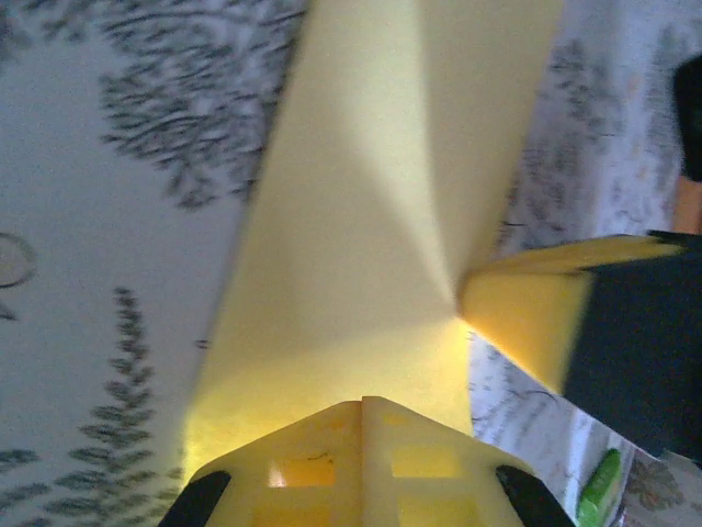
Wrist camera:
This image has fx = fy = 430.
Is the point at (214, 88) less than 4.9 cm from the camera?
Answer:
Nope
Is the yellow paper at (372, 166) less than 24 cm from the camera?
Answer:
Yep
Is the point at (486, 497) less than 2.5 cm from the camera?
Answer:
Nope
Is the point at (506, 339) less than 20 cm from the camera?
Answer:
Yep
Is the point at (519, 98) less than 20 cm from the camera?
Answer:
Yep
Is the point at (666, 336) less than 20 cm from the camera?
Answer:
Yep
